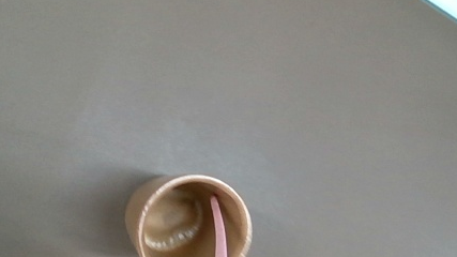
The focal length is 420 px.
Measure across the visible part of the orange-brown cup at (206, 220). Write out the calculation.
Actual size: about 7.9 cm
Opposite edges: (139, 254), (243, 202)
Size in the image = sqrt((243 - 139)^2 + (254 - 202)^2) = 116 px
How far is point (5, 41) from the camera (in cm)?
34.6
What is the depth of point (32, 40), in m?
0.353
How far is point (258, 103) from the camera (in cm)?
42.0
